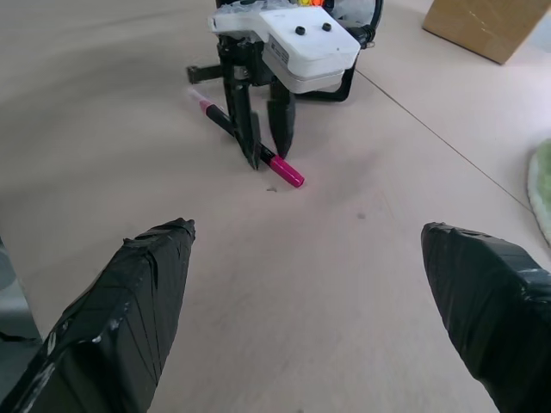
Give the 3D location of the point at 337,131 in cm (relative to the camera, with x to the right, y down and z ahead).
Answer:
(6.6, -7.2, 32.8)

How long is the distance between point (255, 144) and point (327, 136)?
0.283ft

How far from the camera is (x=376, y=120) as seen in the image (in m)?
0.35

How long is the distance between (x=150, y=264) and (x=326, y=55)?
0.16 m

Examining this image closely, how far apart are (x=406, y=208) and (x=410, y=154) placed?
0.07m

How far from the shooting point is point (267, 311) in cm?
21.2

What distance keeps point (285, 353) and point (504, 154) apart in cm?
32.2

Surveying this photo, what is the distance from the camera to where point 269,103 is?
0.869 feet

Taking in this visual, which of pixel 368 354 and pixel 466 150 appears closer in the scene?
pixel 368 354

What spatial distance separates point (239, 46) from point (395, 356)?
0.22 metres

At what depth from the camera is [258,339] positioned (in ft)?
0.66

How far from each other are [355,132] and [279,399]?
0.803 feet

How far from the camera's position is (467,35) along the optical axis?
0.49 metres

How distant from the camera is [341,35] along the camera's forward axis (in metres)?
0.20

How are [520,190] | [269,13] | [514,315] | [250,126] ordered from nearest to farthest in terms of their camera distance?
[514,315], [269,13], [250,126], [520,190]

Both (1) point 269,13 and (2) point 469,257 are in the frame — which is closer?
(2) point 469,257

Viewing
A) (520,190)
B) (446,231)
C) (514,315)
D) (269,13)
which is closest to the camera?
(514,315)

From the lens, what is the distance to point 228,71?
0.24 meters

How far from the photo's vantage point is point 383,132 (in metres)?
0.34

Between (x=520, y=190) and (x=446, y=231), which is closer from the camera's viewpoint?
(x=446, y=231)

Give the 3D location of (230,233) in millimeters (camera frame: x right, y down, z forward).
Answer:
(-28, 19, 240)

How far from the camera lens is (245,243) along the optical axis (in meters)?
0.24

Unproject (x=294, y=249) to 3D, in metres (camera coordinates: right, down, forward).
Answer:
(0.018, 0.031, 0.242)
